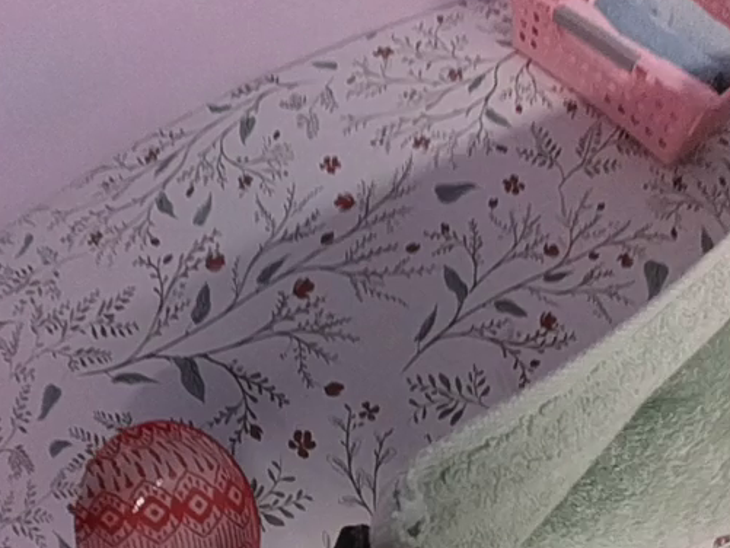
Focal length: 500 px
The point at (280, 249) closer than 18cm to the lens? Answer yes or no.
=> No
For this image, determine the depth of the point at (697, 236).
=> 31.8cm
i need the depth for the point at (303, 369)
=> 31.3cm
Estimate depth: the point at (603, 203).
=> 34.1cm
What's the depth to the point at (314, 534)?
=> 26.4cm
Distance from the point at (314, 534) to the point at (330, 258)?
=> 18.3cm
